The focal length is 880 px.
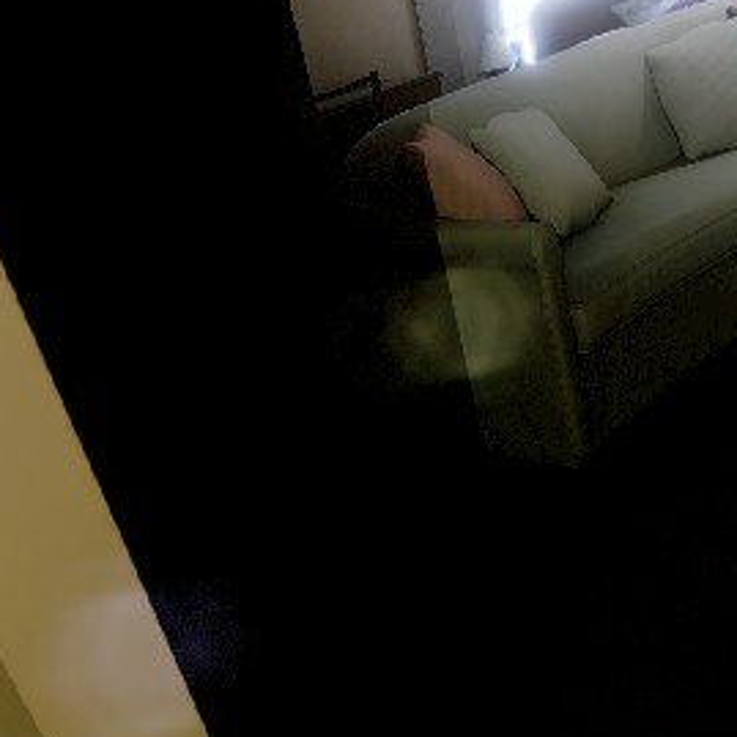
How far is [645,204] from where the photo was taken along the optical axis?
2.60 m

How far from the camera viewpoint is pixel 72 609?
83 centimetres

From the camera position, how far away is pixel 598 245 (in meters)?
2.35

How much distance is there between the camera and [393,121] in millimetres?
2503

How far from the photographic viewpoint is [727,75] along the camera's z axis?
9.54 ft

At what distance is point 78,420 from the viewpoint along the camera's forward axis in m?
1.04

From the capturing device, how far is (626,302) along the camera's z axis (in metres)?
2.16

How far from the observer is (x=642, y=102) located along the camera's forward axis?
292cm

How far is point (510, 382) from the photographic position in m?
2.16
